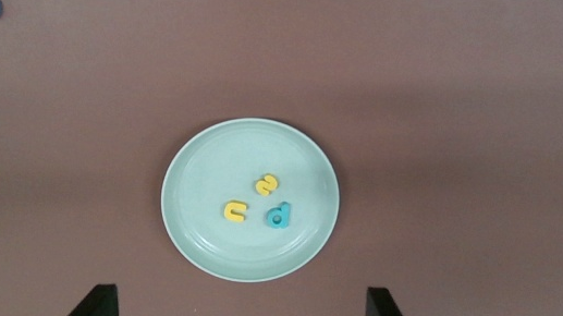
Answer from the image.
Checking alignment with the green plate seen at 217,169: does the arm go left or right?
left
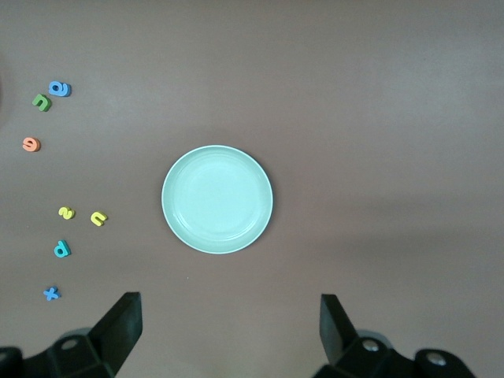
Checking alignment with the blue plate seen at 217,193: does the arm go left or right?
left
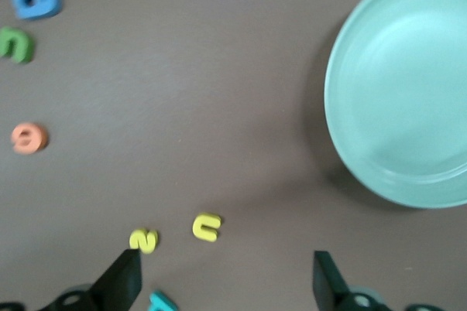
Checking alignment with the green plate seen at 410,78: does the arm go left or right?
right
